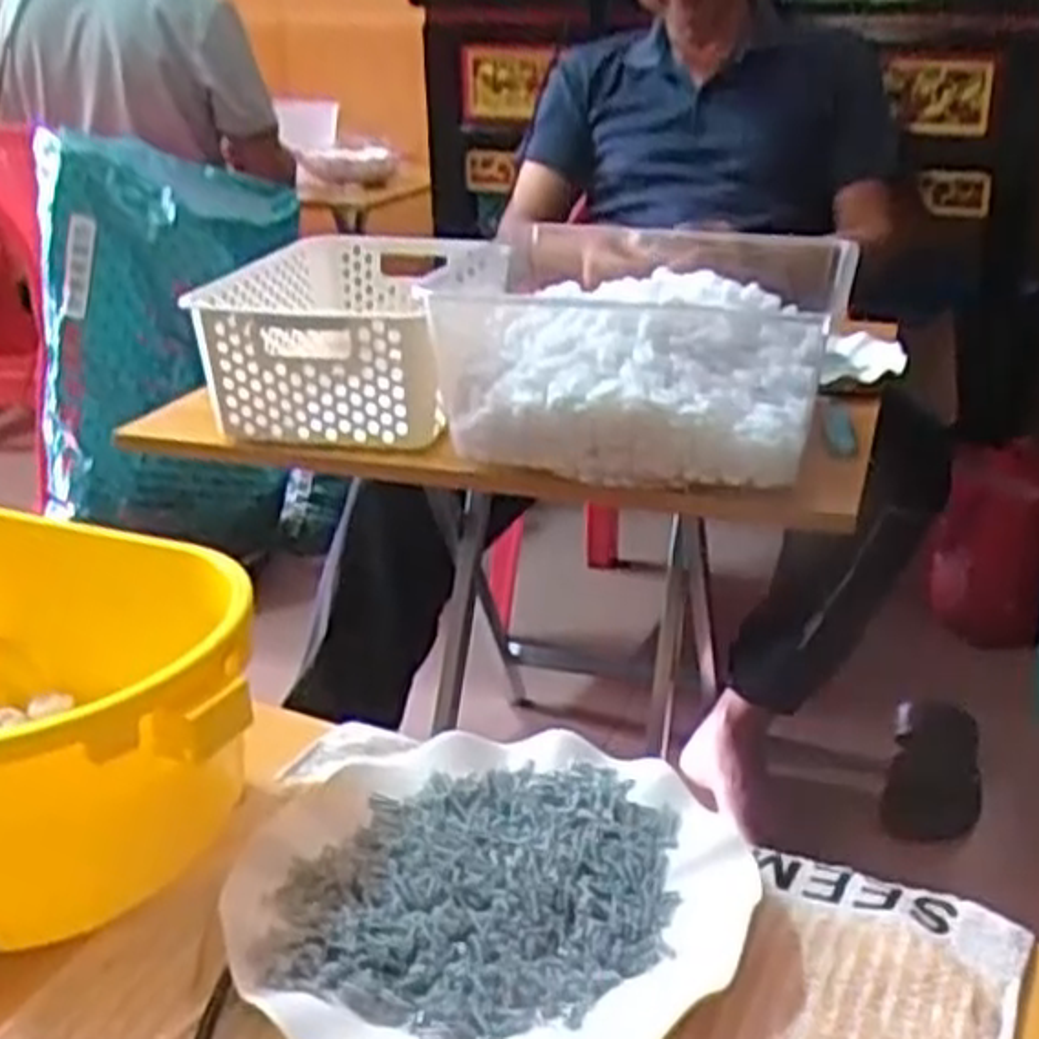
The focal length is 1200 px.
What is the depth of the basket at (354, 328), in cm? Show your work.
Edge pixels: (219, 428), (491, 245)
True size ≈ 28.8 cm
Size in pixels = √((491 − 219)² + (428 − 245)²) = 328 px
Depth = focal length × true size ÷ size in pixels = 1200 × 28.8 ÷ 328 = 105.4 cm
